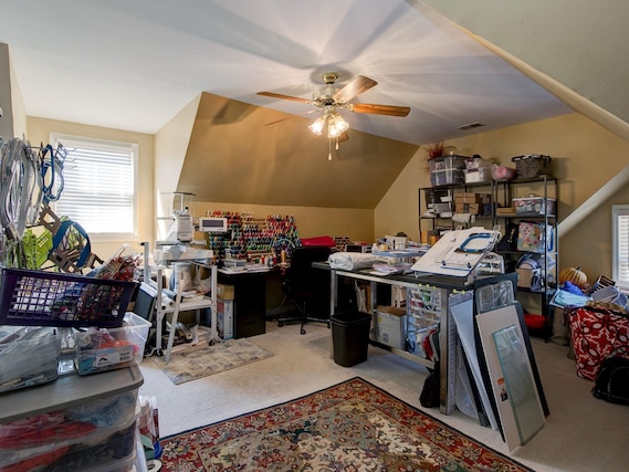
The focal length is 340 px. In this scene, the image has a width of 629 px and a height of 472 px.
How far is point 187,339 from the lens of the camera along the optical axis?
12.4ft

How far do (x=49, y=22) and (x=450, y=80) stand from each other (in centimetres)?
301

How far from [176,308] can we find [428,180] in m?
3.98

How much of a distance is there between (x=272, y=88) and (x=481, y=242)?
230cm

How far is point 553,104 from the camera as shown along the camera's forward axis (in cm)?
355

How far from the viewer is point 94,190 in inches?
168

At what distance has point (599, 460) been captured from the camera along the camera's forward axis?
1.91 m

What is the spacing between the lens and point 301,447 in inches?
79.2

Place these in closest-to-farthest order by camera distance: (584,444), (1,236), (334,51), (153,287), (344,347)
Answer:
1. (1,236)
2. (584,444)
3. (334,51)
4. (344,347)
5. (153,287)

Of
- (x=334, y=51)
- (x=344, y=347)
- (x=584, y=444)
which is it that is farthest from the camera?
(x=344, y=347)

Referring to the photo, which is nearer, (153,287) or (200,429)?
(200,429)

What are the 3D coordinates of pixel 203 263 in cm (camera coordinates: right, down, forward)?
(-123, 31, 380)

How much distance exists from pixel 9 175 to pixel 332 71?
7.60 ft

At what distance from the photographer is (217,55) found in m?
2.59

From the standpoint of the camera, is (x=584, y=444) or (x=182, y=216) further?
(x=182, y=216)

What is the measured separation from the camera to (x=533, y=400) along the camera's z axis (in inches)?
88.8

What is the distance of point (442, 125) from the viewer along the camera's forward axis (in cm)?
432

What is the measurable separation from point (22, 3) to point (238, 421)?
2875 millimetres

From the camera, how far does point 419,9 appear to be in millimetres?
2015

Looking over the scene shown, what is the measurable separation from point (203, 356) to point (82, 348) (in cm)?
241

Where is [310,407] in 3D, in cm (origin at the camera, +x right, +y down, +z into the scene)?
(-3, 121, 243)

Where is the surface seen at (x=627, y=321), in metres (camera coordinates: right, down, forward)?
(2.41, 0.66, 2.65)
